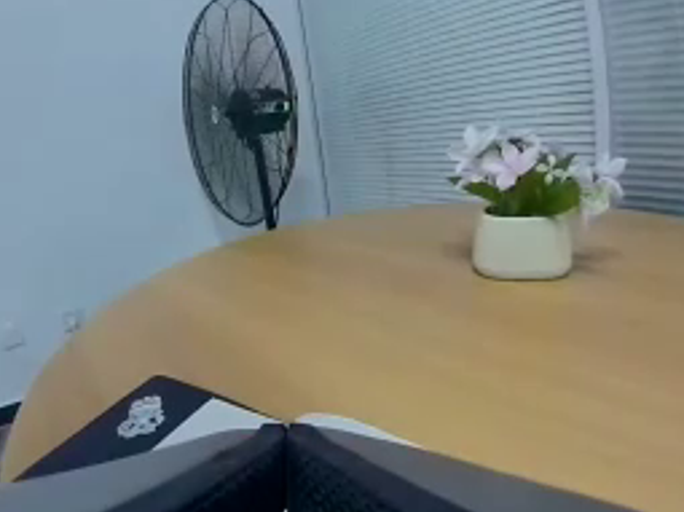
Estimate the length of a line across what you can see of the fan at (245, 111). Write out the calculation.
Actual size ≈ 39.0 cm
Edges: (183, 111), (293, 111)
Size in the image = 293 − 183 = 110 px
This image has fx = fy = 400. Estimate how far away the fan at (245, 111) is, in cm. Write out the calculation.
Distance = focal length × actual size ÷ size in the image = 400 × 39.0 ÷ 110 = 141.8 cm
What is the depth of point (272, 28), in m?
1.315
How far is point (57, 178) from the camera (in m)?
1.450
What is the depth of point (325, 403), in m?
0.300
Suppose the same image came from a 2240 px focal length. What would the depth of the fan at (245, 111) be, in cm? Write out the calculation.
Distance = focal length × actual size ÷ size in the image = 2240 × 39.0 ÷ 110 = 794.2 cm
